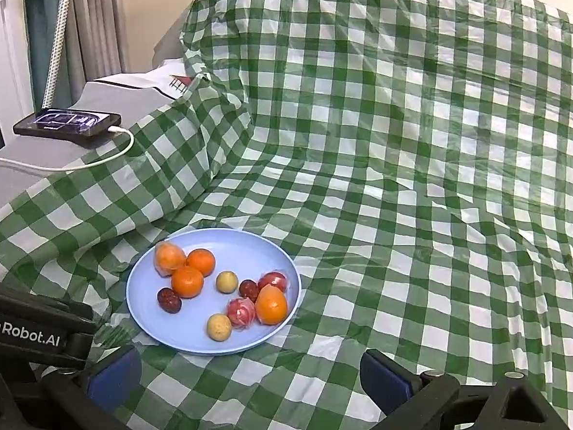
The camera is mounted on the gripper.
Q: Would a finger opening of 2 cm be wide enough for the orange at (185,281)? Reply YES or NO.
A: NO
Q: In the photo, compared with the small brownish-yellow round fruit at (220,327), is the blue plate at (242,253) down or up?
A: Up
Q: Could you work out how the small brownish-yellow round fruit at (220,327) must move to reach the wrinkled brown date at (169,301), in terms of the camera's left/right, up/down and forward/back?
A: Left 5.9 cm / up 2.4 cm / forward 2.6 cm
